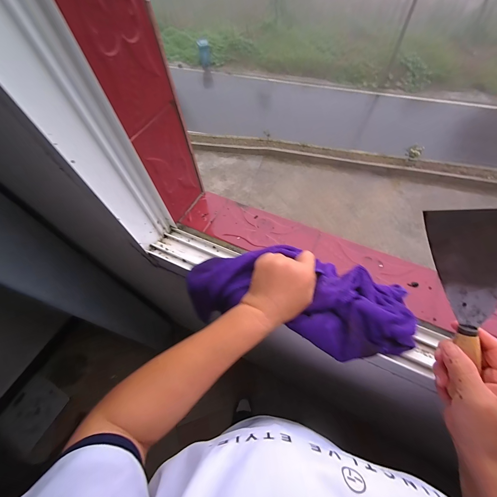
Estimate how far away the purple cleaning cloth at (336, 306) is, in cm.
34.6
